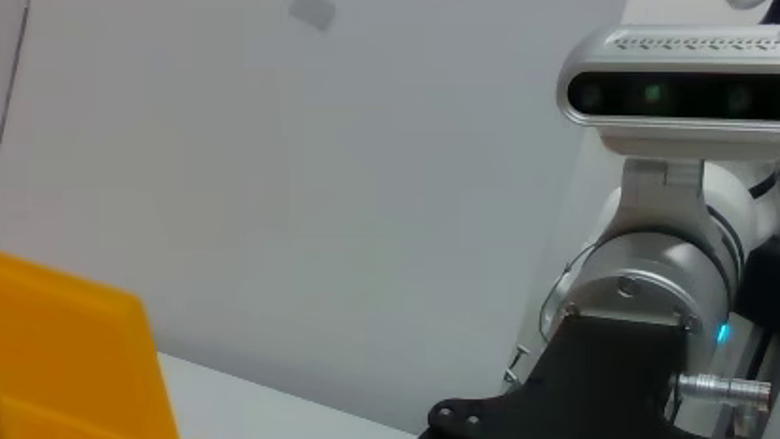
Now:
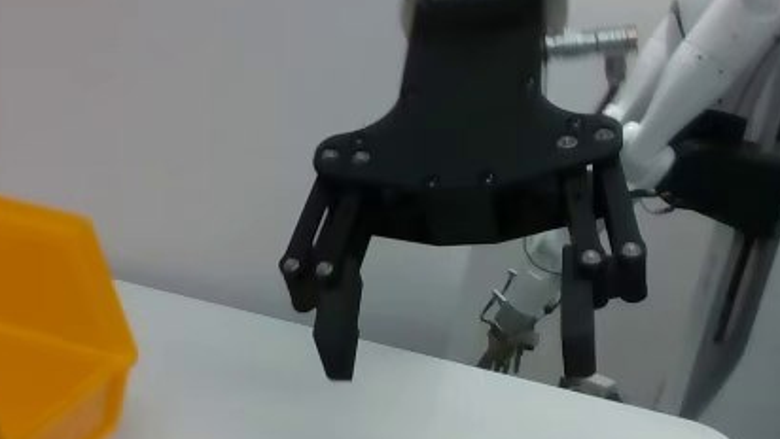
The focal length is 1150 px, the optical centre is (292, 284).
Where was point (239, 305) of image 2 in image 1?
[267, 382]
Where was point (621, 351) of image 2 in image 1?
hidden
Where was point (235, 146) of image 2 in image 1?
[276, 217]
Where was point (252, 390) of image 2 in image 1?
out of view
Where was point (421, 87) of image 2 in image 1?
moved
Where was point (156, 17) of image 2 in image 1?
[204, 79]
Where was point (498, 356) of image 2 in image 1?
hidden
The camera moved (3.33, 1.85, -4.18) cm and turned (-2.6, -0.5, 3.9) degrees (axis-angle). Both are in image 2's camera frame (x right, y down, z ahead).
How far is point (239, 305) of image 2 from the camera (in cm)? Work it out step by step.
In image 1: (267, 382)
Lens distortion: small
Corrected for the turn = (267, 382) rotated by (2.6, 0.5, -3.9) degrees = (282, 331)
Parallax in x = 282 - 239 = 43 px
Pixels from centre = 282 - 292 = -10 px
Depth = (focal length * move right - pixels from centre * move ahead) / parallax = (1150 * 3.33 - (-10) * (-4.18)) / 43 = (3829.5 - 41.8) / 43 = 3787.7 / 43 = 88.1 cm
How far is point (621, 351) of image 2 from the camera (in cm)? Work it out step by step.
In image 1: hidden, so can't triangulate
Depth ≈ 234.2 cm
